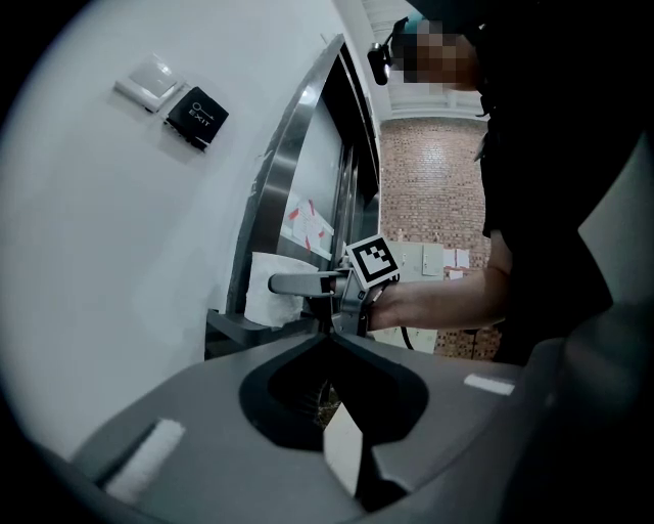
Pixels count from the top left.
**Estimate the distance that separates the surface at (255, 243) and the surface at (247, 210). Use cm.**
About 6.4 centimetres.

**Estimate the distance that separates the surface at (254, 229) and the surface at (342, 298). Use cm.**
About 18.8 centimetres.

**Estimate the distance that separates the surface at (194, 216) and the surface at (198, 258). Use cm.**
About 6.7 centimetres.

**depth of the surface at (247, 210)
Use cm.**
I'd say 25.6 centimetres.

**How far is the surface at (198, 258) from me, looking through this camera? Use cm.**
It's 20.4 centimetres away.

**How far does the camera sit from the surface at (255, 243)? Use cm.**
It's roughly 25.8 centimetres from the lens.

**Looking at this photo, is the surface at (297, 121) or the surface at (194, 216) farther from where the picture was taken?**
The surface at (297, 121) is further.

